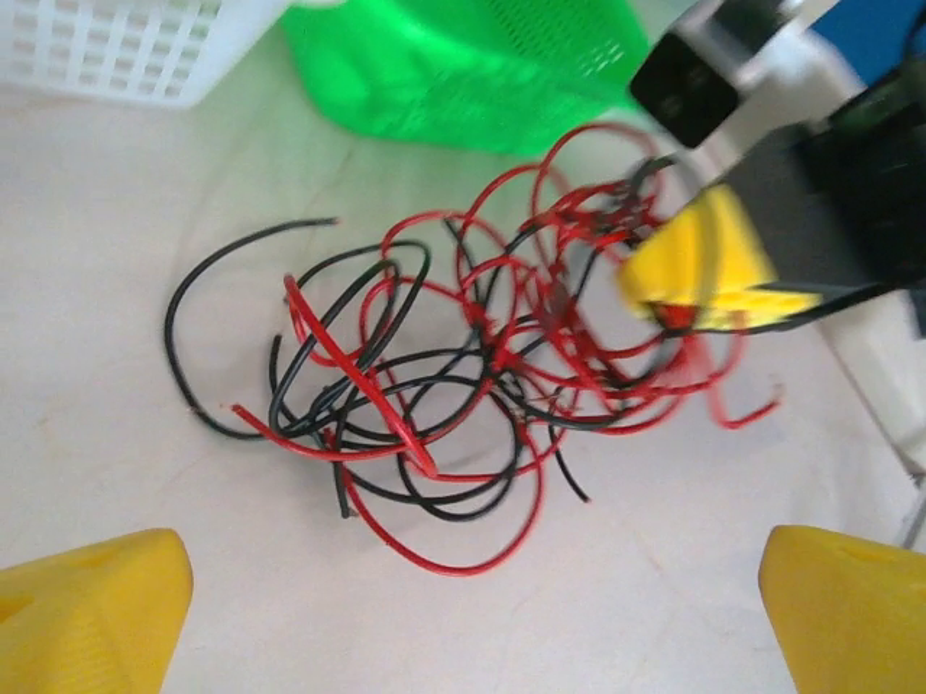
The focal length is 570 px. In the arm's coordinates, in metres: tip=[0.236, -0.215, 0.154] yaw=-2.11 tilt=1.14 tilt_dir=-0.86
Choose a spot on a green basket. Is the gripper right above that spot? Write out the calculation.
Green basket: at (489, 75)
Going straight down, the gripper lands at: (239, 643)
Offset right in the picture ≈ 0.042 m
Offset up in the picture ≈ 0.240 m
Picture right, in the arm's axes = (cos(yaw), sin(yaw)) = (cos(-2.11), sin(-2.11)) = (-0.513, -0.858)
Picture up, in the arm's axes = (-sin(yaw), cos(yaw)) = (0.858, -0.513)
Move = offset right × picture right + offset up × picture up = 0.042 × (-0.513, -0.858) + 0.240 × (0.858, -0.513) = (0.184, -0.159) m
Target = tip + move = (0.236, -0.215) + (0.184, -0.159) = (0.420, -0.374) m
Distance to move = √(0.184² + (-0.159)²) = 0.243 m
Lined up (within 0.02 m)? 0.243 ≥ 0.02, so no
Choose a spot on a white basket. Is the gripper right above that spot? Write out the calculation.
White basket: at (142, 51)
Going straight down, the gripper lands at: (239, 643)
Offset right in the picture ≈ -0.092 m
Offset up in the picture ≈ 0.189 m
Picture right, in the arm's axes = (cos(yaw), sin(yaw)) = (cos(-2.11), sin(-2.11)) = (-0.513, -0.858)
Picture up, in the arm's axes = (-sin(yaw), cos(yaw)) = (0.858, -0.513)
Move = offset right × picture right + offset up × picture up = -0.092 × (-0.513, -0.858) + 0.189 × (0.858, -0.513) = (0.209, -0.018) m
Target = tip + move = (0.236, -0.215) + (0.209, -0.018) = (0.445, -0.233) m
Distance to move = √(0.209² + (-0.018)²) = 0.210 m
Lined up (within 0.02 m)? 0.210 ≥ 0.02, so no
